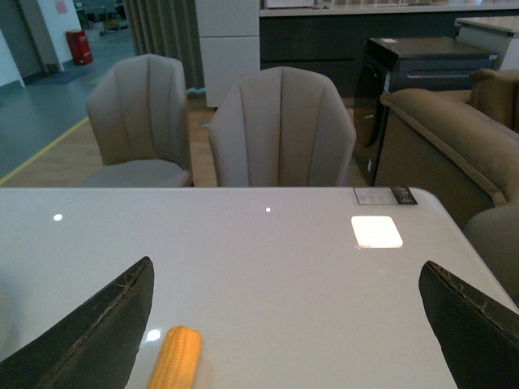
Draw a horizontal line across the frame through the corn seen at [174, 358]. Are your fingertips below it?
No
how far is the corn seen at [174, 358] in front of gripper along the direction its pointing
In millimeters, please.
157 mm
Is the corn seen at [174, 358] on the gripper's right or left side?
Left
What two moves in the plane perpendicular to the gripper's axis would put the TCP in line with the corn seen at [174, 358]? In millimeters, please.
Left 109 mm / down 284 mm
